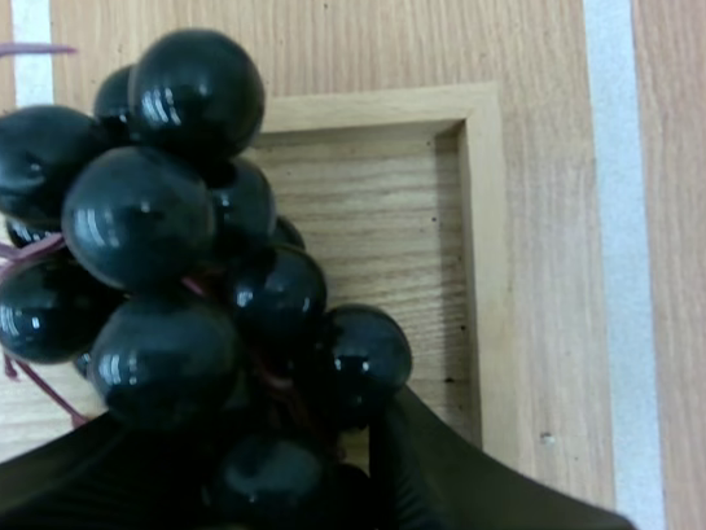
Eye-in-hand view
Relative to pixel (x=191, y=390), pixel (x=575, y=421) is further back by 6 centimetres.
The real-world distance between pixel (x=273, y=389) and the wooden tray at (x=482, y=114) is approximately 7 centimetres.
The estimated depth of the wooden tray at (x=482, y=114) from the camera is 11 centimetres.
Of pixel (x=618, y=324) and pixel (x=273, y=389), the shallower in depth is pixel (x=273, y=389).
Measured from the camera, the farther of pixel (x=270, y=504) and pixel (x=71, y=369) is pixel (x=71, y=369).
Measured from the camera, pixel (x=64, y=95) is 14 centimetres away.
